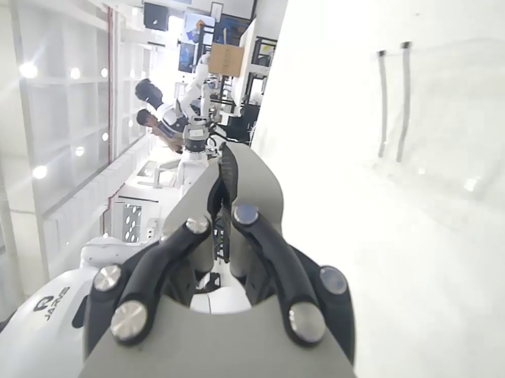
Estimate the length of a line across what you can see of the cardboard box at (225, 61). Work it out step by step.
Actual size ≈ 22.9 cm
Edges: (223, 74), (228, 45)
Size in the image = √((228 - 223)² + (74 - 45)²) = 29 px
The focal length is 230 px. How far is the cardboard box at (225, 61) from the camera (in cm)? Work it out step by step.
Depth = focal length · actual size / size in the image = 230 · 22.9 / 29 = 181.6 cm
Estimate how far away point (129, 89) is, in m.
5.382
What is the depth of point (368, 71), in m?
0.271
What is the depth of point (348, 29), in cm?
32.6
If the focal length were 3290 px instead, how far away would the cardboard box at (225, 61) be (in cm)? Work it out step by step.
Depth = focal length · actual size / size in the image = 3290 · 22.9 / 29 = 2598.0 cm
